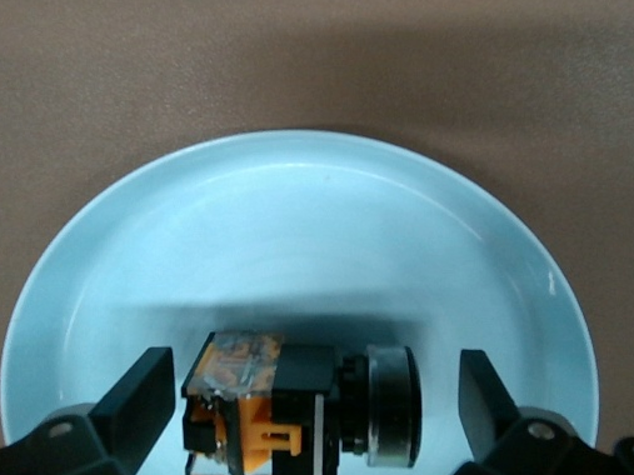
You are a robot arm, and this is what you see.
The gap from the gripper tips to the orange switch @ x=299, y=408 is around three centimetres.
